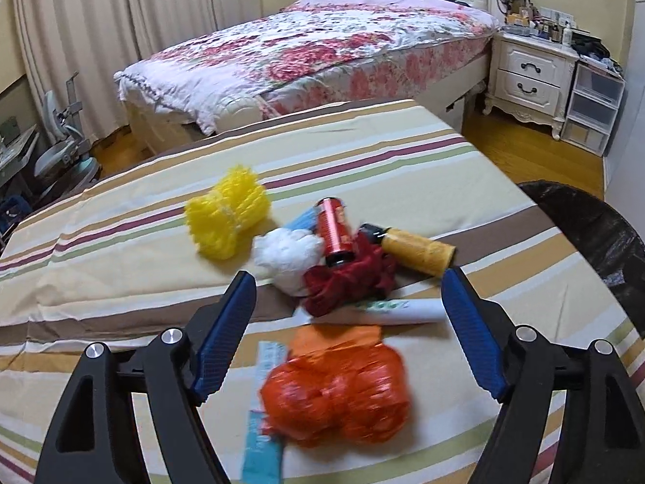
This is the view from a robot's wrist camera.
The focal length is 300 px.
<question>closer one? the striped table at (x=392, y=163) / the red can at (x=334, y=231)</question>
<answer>red can</answer>
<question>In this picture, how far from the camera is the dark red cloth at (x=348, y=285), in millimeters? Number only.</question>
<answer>167</answer>
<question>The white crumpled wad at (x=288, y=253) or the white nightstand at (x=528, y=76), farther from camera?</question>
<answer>white nightstand</answer>
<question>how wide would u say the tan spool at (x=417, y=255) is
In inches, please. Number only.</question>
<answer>0.9</answer>
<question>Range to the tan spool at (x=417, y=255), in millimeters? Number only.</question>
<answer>193</answer>
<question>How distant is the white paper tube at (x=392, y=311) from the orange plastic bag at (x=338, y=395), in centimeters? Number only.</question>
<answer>6.4</answer>
